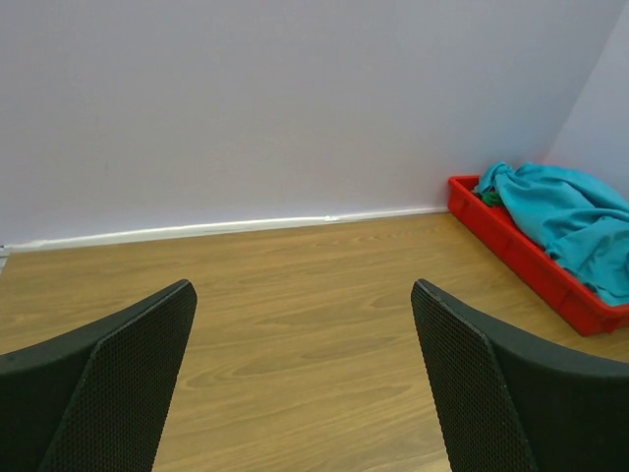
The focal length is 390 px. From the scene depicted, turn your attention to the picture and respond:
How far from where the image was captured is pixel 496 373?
0.080 m

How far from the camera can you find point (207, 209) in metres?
0.737

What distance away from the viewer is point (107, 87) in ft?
1.848

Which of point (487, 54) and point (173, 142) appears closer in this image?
point (173, 142)

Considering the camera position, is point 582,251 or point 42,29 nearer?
point 42,29

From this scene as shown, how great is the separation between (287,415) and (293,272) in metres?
0.260

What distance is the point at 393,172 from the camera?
2.703 feet

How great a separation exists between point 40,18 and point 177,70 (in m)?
0.172

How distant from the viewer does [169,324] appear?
0.125 metres

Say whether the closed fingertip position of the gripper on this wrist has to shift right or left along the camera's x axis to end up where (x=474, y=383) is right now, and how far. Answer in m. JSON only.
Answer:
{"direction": "right", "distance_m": 0.044}

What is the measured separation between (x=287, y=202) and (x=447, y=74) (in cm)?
39.3

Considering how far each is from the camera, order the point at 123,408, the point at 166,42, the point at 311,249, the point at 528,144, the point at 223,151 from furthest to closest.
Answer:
1. the point at 528,144
2. the point at 311,249
3. the point at 223,151
4. the point at 166,42
5. the point at 123,408

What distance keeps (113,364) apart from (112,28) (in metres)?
0.587

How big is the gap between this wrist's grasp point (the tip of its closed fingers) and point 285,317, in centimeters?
44.7

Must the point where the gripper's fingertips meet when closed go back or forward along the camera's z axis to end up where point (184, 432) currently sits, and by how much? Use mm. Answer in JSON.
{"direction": "forward", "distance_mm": 280}

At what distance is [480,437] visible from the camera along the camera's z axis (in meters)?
0.089

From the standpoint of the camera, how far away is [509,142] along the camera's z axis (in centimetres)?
87.8

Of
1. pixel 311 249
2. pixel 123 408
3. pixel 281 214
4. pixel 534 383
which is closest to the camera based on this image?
pixel 534 383

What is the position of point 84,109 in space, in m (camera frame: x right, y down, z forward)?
(-0.350, -0.196, 0.571)

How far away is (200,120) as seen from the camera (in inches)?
24.95

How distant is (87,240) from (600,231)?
89.9cm

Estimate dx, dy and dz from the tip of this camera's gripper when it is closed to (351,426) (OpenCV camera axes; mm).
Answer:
(47, 203, 309)

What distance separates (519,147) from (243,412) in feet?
2.733

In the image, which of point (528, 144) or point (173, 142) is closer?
point (173, 142)

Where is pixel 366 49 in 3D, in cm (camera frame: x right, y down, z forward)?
(8.3, -32.5, 65.1)

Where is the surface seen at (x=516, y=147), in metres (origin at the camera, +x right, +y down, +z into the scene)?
(0.468, -0.217, 0.896)

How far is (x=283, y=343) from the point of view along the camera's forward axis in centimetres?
54.4
